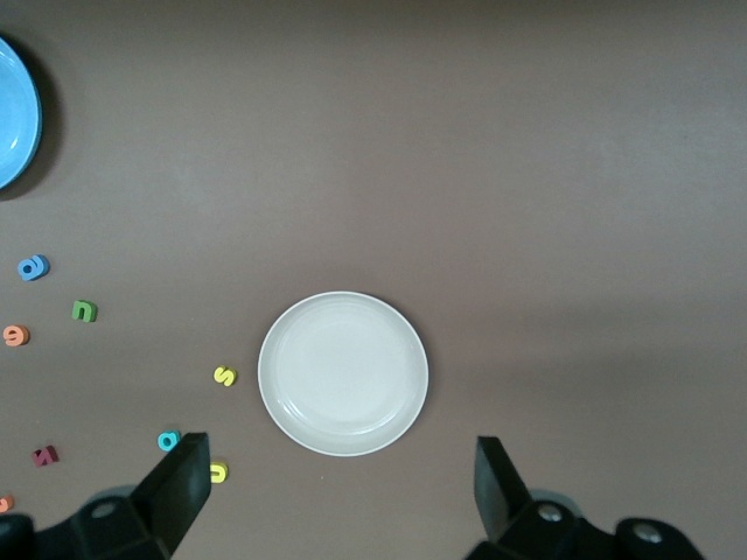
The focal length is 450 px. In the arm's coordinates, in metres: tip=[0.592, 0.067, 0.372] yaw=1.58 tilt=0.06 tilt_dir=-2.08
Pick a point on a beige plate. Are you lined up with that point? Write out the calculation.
Beige plate: pixel (342, 372)
Where the gripper would land: (380, 307)
Error right in the picture ≈ -0.048 m
Error up in the picture ≈ -0.082 m
Picture right, in the arm's axes = (cos(yaw), sin(yaw)) = (cos(1.58), sin(1.58)) = (-0.009, 1.000)
Picture up, in the arm's axes = (-sin(yaw), cos(yaw)) = (-1.000, -0.009)
Move = error right × picture right + error up × picture up = -0.048 × (-0.009, 1.000) + (-0.082) × (-1.000, -0.009) = (0.082, -0.047) m
Target = tip + move = (0.592, 0.067) + (0.082, -0.047) = (0.674, 0.020) m
Length of the move = √(0.082² + (-0.047)²) = 0.095 m
Lined up (within 0.02 m)? 0.095 ≥ 0.02, so no
